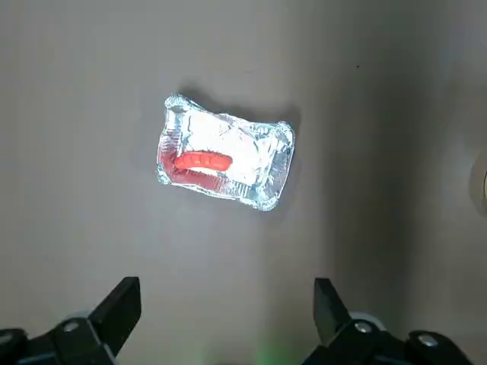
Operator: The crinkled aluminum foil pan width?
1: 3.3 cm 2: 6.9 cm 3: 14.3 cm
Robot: 3: 14.3 cm
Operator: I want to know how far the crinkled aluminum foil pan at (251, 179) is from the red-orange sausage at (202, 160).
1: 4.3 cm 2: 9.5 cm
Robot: 2: 9.5 cm
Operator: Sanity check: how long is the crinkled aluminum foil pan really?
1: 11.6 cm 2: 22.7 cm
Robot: 2: 22.7 cm
